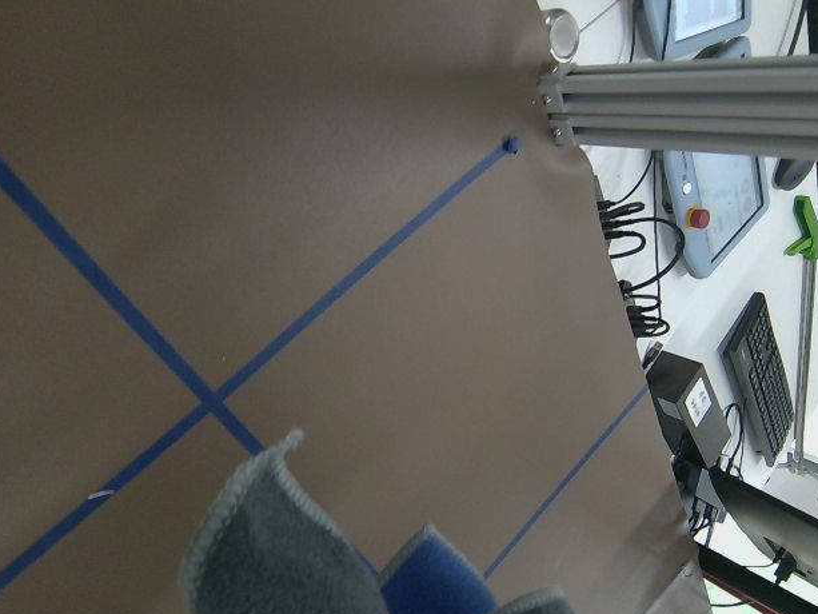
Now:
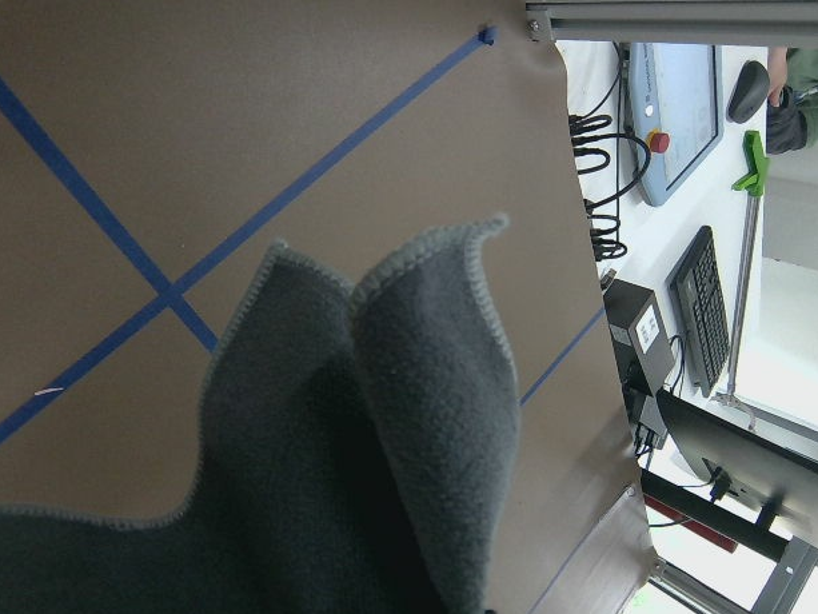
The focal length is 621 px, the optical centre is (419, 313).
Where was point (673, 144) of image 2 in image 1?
[715, 219]
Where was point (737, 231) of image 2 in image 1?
[793, 296]
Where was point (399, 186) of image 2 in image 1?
[428, 287]
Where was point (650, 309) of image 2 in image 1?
[700, 382]
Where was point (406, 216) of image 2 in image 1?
[436, 315]
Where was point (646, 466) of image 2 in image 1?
[705, 542]
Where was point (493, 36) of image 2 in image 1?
[516, 146]
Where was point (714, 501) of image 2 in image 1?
[779, 582]
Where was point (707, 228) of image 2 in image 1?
[760, 295]
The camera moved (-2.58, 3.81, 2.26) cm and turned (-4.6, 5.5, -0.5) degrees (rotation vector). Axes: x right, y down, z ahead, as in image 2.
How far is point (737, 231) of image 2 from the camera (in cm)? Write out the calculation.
Match in image 1: (793, 296)
Lens distortion: small
With the camera's turn undone = (793, 296) rotated by (4.6, -5.5, 0.5) degrees = (718, 251)
Disparity in y = 251 − 231 = 20 px
Pixels from centre = 251 − 313 = -62 px
Depth = (focal length × move down − pixels from centre × move ahead) ÷ disparity = (621 × 3.81 − (-62) × 2.26) ÷ 20 = (2366.01 − (-140.12)) ÷ 20 = 2506.13 ÷ 20 = 125.3 cm
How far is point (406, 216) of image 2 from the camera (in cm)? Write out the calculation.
Match in image 1: (436, 315)
Lens distortion: small
With the camera's turn undone = (436, 315) rotated by (4.6, -5.5, 0.5) degrees = (376, 265)
Disparity in y = 265 − 216 = 49 px
Pixels from centre = 265 − 313 = -48 px
Depth = (focal length × move down − pixels from centre × move ahead) ÷ disparity = (621 × 3.81 − (-48) × 2.26) ÷ 49 = (2366.01 − (-108.48)) ÷ 49 = 2474.49 ÷ 49 = 50.5 cm
